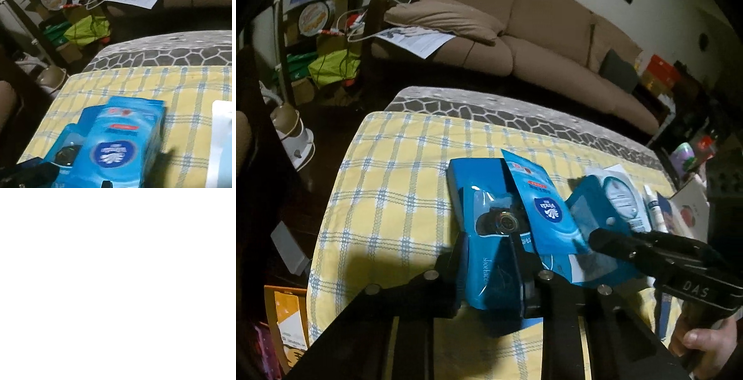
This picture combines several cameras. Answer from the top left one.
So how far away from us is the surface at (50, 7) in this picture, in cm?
135.2 cm
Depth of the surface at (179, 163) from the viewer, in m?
0.161 m
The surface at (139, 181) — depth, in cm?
12.7 cm
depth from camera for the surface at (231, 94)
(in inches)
7.3 in
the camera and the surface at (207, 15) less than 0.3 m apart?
no
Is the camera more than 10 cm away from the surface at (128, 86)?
yes
